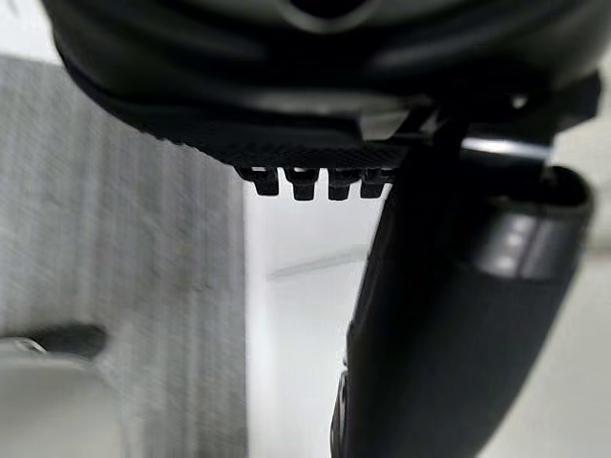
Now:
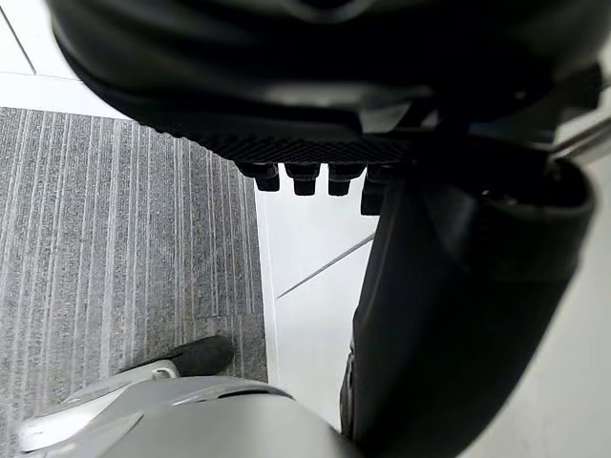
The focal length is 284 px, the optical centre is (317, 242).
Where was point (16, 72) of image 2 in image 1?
out of view
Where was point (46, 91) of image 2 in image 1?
[15, 30]
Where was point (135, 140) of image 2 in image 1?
hidden
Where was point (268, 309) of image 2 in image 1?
[253, 287]
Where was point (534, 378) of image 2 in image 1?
[526, 395]
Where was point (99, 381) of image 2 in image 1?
hidden
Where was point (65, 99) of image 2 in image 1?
[36, 40]
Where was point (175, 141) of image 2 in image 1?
hidden
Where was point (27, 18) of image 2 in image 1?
out of view
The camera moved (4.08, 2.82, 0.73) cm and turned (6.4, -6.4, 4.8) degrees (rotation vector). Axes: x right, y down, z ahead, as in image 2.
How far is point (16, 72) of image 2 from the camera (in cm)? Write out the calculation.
Match in image 1: out of view, so can't triangulate
Depth ≈ 47.7 cm
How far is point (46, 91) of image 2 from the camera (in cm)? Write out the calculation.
Match in image 1: (15, 30)
Lens distortion: too large to triangulate
Depth ≈ 51.9 cm
